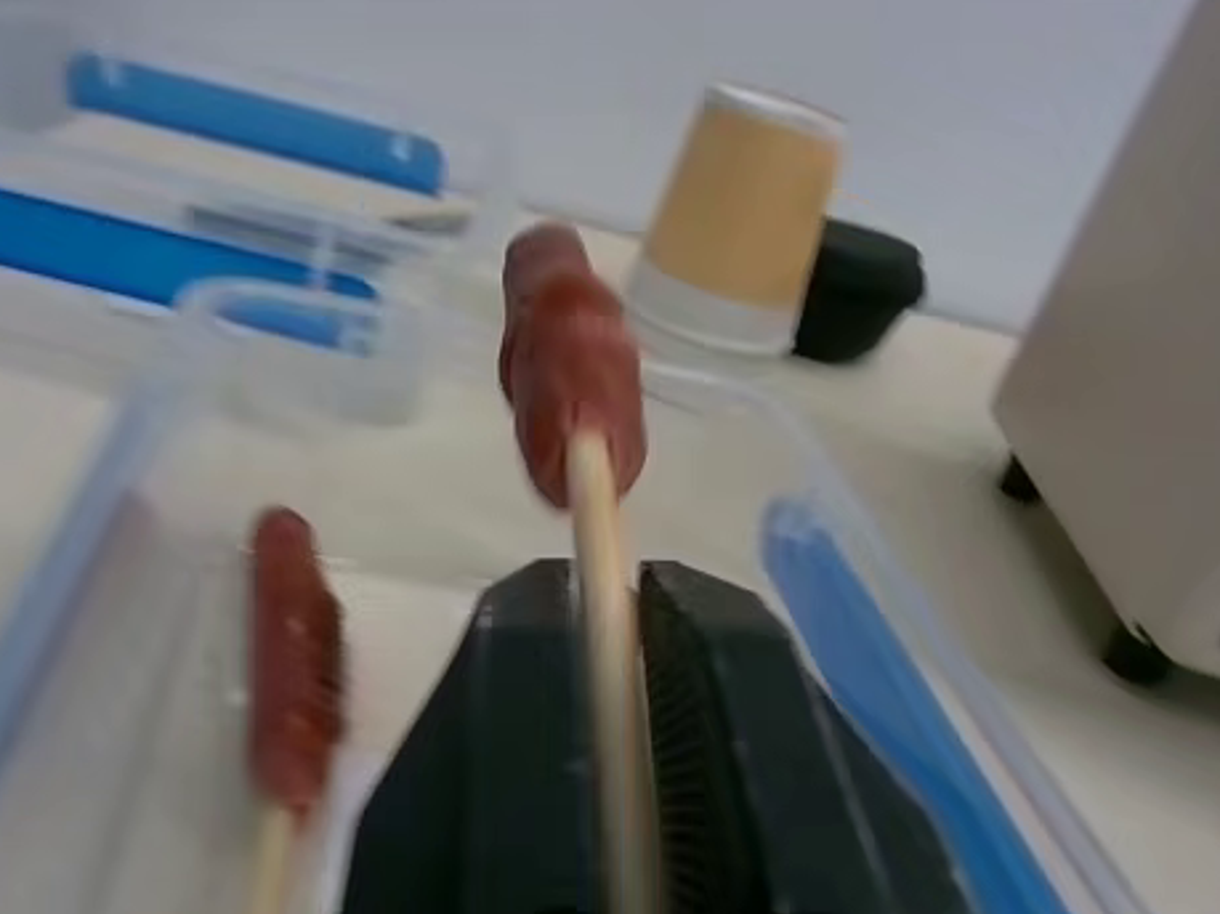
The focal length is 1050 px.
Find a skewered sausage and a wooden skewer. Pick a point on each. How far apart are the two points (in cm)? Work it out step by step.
Skewered sausage: pixel (572, 394), depth ≈ 12.2 cm
Wooden skewer: pixel (602, 585), depth ≈ 9.3 cm
Gap across the image ≈ 2.1 cm
Depth gap = 12.2 − 9.3 = 2.9 cm
Straight-line distance = √(gap across the image² + depth gap²) = √(2.1² + 2.9²) = 3.6 cm
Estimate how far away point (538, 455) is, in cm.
12.2
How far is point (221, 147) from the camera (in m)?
0.48
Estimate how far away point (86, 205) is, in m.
0.32
